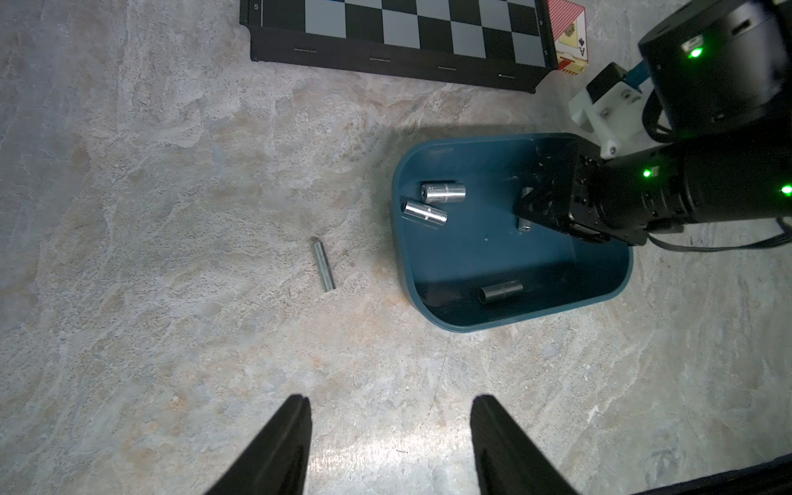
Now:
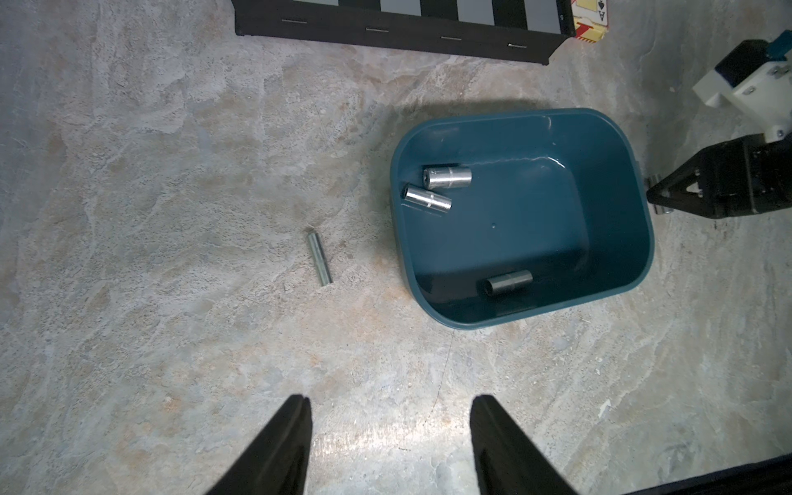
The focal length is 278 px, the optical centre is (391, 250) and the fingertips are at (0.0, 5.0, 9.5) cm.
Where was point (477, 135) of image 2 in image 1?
[470, 155]
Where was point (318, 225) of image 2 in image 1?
[322, 234]
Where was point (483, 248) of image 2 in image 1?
[476, 258]
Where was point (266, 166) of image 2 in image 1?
[275, 179]
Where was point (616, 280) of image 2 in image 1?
[600, 289]
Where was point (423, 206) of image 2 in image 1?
[421, 219]
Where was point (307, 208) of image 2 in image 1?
[313, 219]
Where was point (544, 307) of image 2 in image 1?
[534, 313]
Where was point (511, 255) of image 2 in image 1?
[502, 266]
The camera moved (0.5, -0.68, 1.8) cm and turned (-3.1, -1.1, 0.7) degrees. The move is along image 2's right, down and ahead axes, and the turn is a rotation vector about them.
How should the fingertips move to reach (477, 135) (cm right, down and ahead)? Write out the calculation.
In image 1: (470, 155)
Lens distortion: small
Corrected for the turn = (470, 155) rotated by (3.1, 1.1, -0.7) degrees = (476, 136)
Shift in x = 476 - 477 = -1 px, too small to triangulate
Estimated depth: about 26.1 cm
Right of the camera: about 8.0 cm
Down from the camera: about -10.1 cm
Offset = (right, down, depth) - fingertips = (8.0, -10.1, 26.1) - (0.0, 5.0, 9.5) = (8.0, -15.1, 16.6) cm
Between the fingers? no
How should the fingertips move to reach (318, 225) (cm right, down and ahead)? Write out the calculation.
In image 1: (322, 234)
Lens distortion: small
Corrected for the turn = (322, 234) rotated by (3.1, 1.1, -0.7) degrees = (327, 220)
Shift in x = 327 - 318 = 9 px, too small to triangulate
Estimated depth: about 26.6 cm
Right of the camera = (x - centre x) * depth / focal length = (318 - 391) * 26.6 / 278 = -7.0 cm
Down from the camera = (y - centre y) * depth / focal length = (225 - 250) * 26.6 / 278 = -2.4 cm
Offset = (right, down, depth) - fingertips = (-7.0, -2.4, 26.6) - (0.0, 5.0, 9.5) = (-7.0, -7.4, 17.1) cm
Between the fingers? no
